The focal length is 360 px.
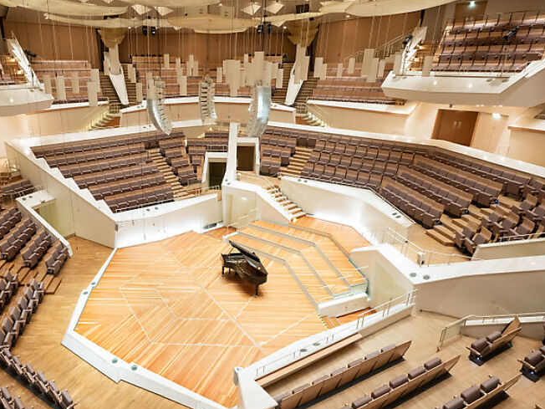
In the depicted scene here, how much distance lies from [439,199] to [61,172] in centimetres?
1026

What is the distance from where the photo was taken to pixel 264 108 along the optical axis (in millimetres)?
5311

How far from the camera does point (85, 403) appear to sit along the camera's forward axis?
194 inches

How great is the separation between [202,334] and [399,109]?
10139 millimetres

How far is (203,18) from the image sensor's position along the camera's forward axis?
20.1 ft

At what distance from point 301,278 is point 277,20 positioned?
560cm

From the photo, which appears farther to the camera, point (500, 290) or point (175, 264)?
point (175, 264)

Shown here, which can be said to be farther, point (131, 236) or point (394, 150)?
point (394, 150)

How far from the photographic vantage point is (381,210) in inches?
373

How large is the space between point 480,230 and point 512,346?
10.0 ft

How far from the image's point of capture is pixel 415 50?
13.4m

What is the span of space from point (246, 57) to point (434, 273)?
213 inches

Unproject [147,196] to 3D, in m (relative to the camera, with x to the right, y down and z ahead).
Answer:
(-3.74, -0.26, 10.49)

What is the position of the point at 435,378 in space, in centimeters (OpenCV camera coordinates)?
(205, 221, 484)

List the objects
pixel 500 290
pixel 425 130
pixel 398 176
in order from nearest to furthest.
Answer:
pixel 500 290, pixel 398 176, pixel 425 130

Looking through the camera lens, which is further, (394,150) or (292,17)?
(394,150)

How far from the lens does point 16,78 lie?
11331 millimetres

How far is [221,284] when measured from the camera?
26.4ft

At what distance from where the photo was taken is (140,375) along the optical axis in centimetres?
532

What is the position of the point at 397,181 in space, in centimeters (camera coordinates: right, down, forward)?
(356, -67, 1068)

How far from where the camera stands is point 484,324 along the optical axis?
5.79m

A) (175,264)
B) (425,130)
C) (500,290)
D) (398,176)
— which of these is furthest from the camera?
(425,130)

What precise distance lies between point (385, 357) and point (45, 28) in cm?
1813
